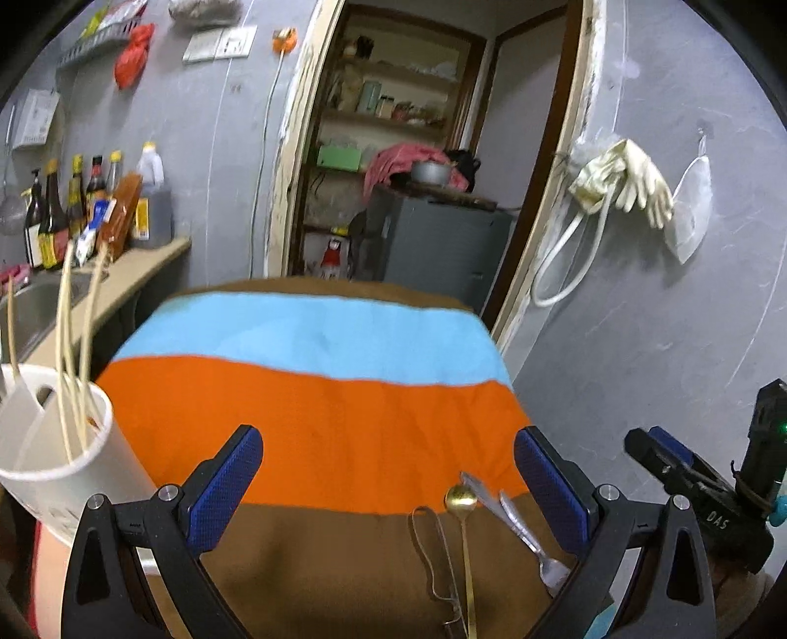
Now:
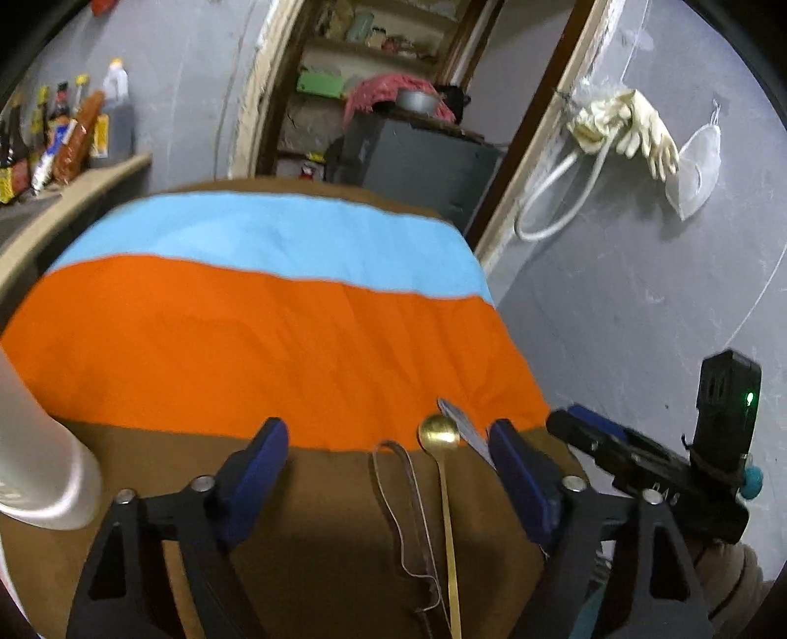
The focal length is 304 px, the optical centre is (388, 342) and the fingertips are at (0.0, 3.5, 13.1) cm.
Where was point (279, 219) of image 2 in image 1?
[320, 321]
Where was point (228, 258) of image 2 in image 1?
[285, 362]
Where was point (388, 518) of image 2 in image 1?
[423, 560]
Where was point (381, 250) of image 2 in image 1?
[410, 347]
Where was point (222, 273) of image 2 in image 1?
[281, 376]
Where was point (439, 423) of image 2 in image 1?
[461, 491]
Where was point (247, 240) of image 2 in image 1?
[296, 343]
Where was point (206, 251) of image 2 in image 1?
[265, 355]
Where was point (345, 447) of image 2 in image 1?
[390, 511]
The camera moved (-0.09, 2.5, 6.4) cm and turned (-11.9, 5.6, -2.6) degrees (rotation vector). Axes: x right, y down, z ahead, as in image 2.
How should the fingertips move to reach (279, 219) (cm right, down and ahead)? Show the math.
In image 1: (320, 321)
Lens distortion: too large to triangulate
Depth by eye ≈ 29.4 cm
Right of the camera ≈ -11.9 cm
Down from the camera ≈ -13.3 cm
Offset = (right, down, depth) - fingertips = (-11.9, -13.3, 29.4) - (0.0, 3.5, 13.1) = (-11.9, -16.8, 16.3) cm
Between the fingers? no
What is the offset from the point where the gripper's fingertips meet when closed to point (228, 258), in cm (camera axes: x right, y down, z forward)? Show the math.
In image 1: (285, 362)
Lens distortion: too large to triangulate
Depth by eye ≈ 23.3 cm
Right of the camera ≈ -14.1 cm
Down from the camera ≈ -7.4 cm
Offset = (right, down, depth) - fingertips = (-14.1, -7.4, 23.3) - (0.0, 3.5, 13.1) = (-14.1, -10.9, 10.2) cm
Between the fingers? no
